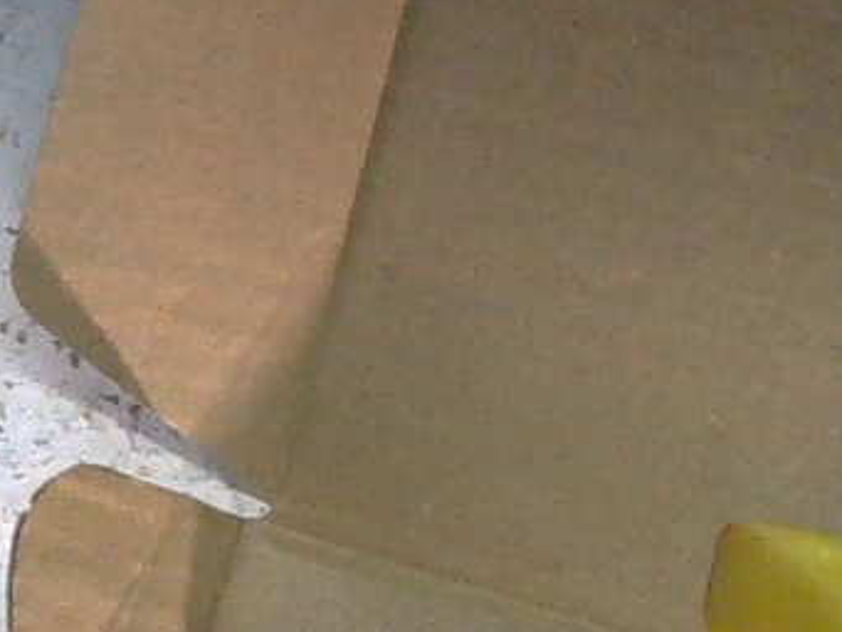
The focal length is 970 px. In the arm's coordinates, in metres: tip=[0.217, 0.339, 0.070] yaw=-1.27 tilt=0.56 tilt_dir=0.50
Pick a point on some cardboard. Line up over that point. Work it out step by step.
Cardboard: pixel (571, 156)
Spot straight below the gripper: (379, 473)
Offset right in the picture ≈ 0.031 m
Offset up in the picture ≈ 0.049 m
Picture right, in the arm's axes = (cos(yaw), sin(yaw)) = (cos(-1.27), sin(-1.27)) = (0.296, -0.955)
Picture up, in the arm's axes = (-sin(yaw), cos(yaw)) = (0.955, 0.296)
Move = offset right · picture right + offset up · picture up = 0.031 · (0.296, -0.955) + 0.049 · (0.955, 0.296) = (0.056, -0.015) m
Goal = tip + move = (0.217, 0.339) + (0.056, -0.015) = (0.273, 0.324) m
Length of the move = √(0.056² + (-0.015)²) = 0.058 m
Lined up to begin with (within 0.02 m)? 0.058 ≥ 0.02, so no
